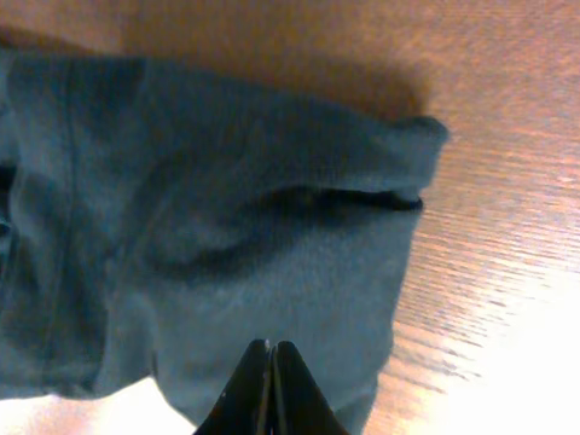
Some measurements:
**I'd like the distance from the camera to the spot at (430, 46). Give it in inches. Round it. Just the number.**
6

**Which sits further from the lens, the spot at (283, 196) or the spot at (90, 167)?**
spot at (90, 167)

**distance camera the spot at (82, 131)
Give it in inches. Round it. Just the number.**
7

